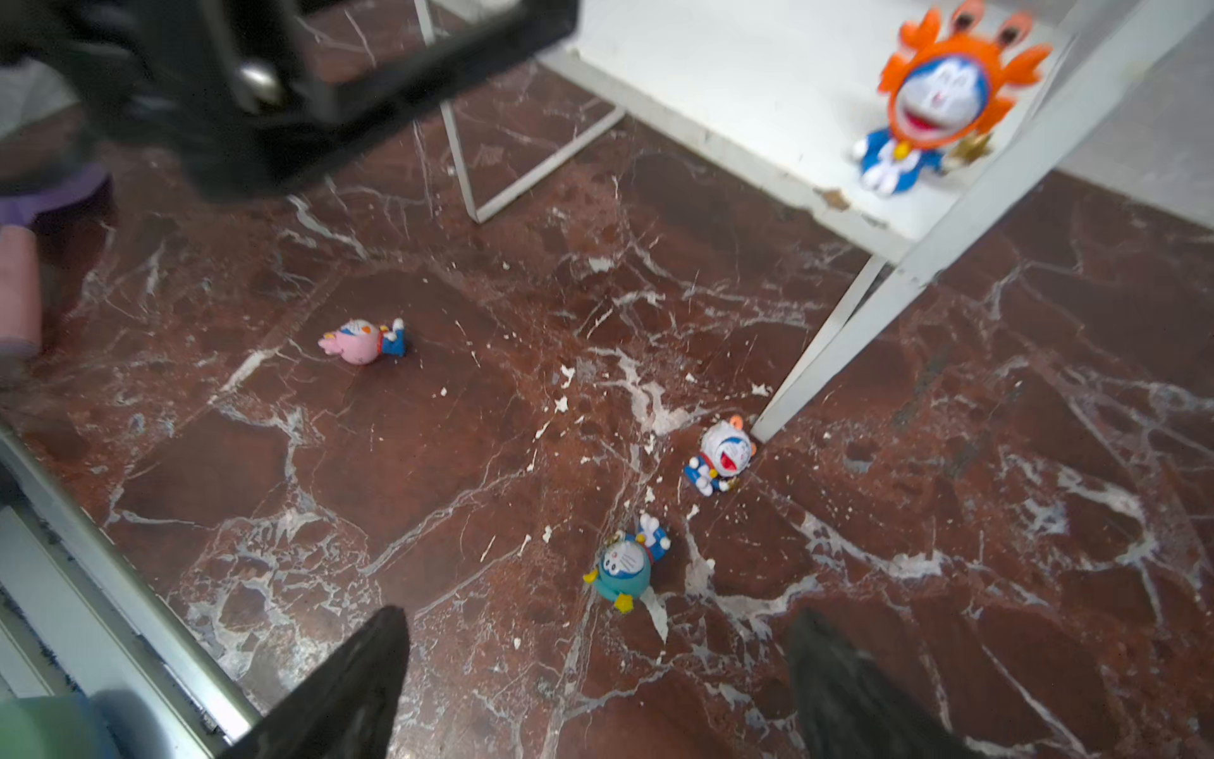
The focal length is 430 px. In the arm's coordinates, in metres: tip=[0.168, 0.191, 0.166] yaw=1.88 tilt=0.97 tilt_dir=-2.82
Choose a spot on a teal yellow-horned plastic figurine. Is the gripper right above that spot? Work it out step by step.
Teal yellow-horned plastic figurine: at (621, 570)
Where the gripper would land: (589, 631)
Gap right in the image ≈ 0.017 m
Gap up in the image ≈ 0.026 m
Image right, in the arm's axes = (cos(yaw), sin(yaw)) = (cos(1.88), sin(1.88)) = (-0.304, 0.953)
Image up, in the arm's axes = (-sin(yaw), cos(yaw)) = (-0.953, -0.304)
Move = gap right × image right + gap up × image up = 0.017 × (-0.304, 0.953) + 0.026 × (-0.953, -0.304) = (-0.030, 0.008) m
New position = tip + move = (0.168, 0.191) + (-0.030, 0.008) = (0.138, 0.199) m
Length of the move = √((-0.030)² + 0.008²) = 0.031 m
Lined up (within 0.02 m)? 0.031 ≥ 0.02, so no
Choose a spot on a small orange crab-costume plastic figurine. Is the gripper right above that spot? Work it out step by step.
Small orange crab-costume plastic figurine: at (942, 85)
Where the gripper would land: (589, 631)
Gap right in the image ≈ 0.111 m
Gap up in the image ≈ 0.137 m
Image right, in the arm's axes = (cos(yaw), sin(yaw)) = (cos(1.88), sin(1.88)) = (-0.304, 0.953)
Image up, in the arm's axes = (-sin(yaw), cos(yaw)) = (-0.953, -0.304)
Move = gap right × image right + gap up × image up = 0.111 × (-0.304, 0.953) + 0.137 × (-0.953, -0.304) = (-0.164, 0.064) m
New position = tip + move = (0.168, 0.191) + (-0.164, 0.064) = (0.004, 0.255) m
Length of the move = √((-0.164)² + 0.064²) = 0.176 m
Lined up (within 0.02 m)? 0.176 ≥ 0.02, so no
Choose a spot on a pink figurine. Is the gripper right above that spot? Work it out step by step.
Pink figurine: at (360, 343)
Where the gripper would land: (589, 631)
Gap right in the image ≈ -0.153 m
Gap up in the image ≈ 0.160 m
Image right, in the arm's axes = (cos(yaw), sin(yaw)) = (cos(1.88), sin(1.88)) = (-0.304, 0.953)
Image up, in the arm's axes = (-sin(yaw), cos(yaw)) = (-0.953, -0.304)
Move = gap right × image right + gap up × image up = -0.153 × (-0.304, 0.953) + 0.160 × (-0.953, -0.304) = (-0.106, -0.194) m
New position = tip + move = (0.168, 0.191) + (-0.106, -0.194) = (0.062, -0.003) m
Length of the move = √((-0.106)² + (-0.194)²) = 0.221 m
Lined up (within 0.02 m)? 0.221 ≥ 0.02, so no
